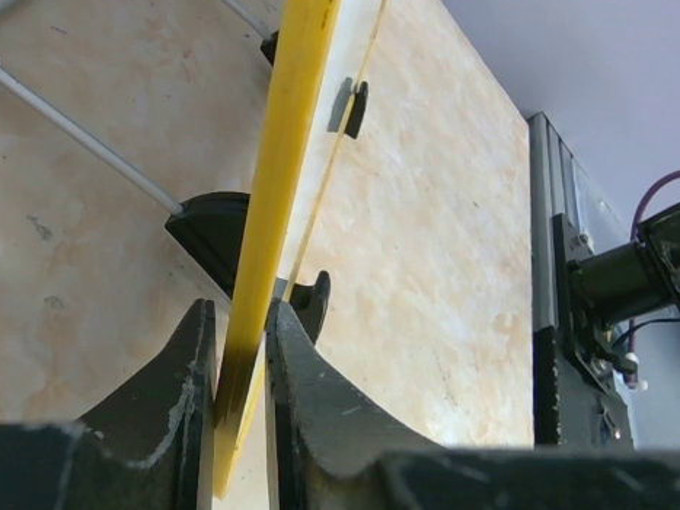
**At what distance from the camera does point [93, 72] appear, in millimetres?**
It's roughly 241 millimetres from the lens.

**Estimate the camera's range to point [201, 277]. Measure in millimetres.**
Roughly 245 millimetres from the viewpoint.

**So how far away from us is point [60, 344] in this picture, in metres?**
Close to 0.185 metres.

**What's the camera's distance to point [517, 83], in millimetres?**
Roughly 834 millimetres.

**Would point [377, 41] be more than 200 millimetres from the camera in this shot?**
Yes

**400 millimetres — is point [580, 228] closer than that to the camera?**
No

